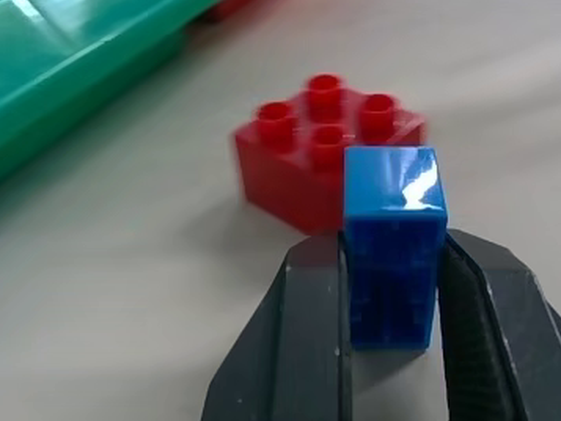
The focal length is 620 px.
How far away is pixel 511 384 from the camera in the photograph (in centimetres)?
6.0

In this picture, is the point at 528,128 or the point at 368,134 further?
the point at 528,128

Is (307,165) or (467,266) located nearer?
(467,266)

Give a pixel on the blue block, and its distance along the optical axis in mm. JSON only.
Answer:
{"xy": [392, 245], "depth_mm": 94}

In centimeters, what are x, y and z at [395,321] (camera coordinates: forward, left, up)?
(10.7, -2.0, -1.9)

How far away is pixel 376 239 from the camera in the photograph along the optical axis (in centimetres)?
9.4

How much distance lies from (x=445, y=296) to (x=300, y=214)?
0.190 feet

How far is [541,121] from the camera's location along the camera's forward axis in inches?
6.90

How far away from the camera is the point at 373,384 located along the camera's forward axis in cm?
10.9

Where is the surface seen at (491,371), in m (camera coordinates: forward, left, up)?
(0.064, -0.022, -0.017)

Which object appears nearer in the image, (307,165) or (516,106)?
(307,165)

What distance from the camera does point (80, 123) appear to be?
208 millimetres

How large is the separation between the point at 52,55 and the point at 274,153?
0.223ft

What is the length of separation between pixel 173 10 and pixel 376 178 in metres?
0.124

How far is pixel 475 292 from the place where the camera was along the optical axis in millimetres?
74

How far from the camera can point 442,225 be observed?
90 mm

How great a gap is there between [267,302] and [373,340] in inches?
1.62

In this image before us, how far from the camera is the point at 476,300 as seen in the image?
0.073 metres
